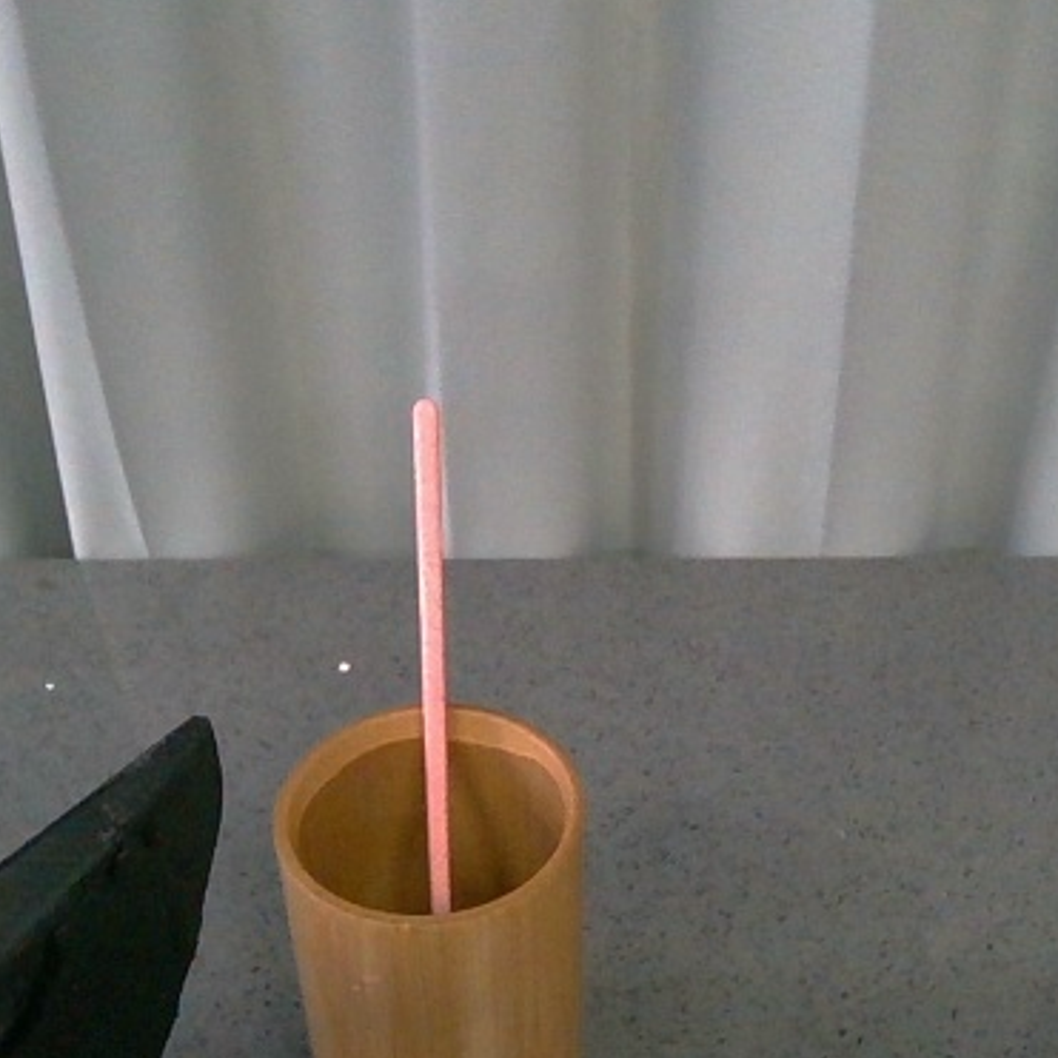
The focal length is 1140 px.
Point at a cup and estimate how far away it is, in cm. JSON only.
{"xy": [440, 1016], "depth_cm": 28.0}
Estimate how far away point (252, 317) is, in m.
0.587
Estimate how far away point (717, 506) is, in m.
0.632
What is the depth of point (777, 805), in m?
0.472
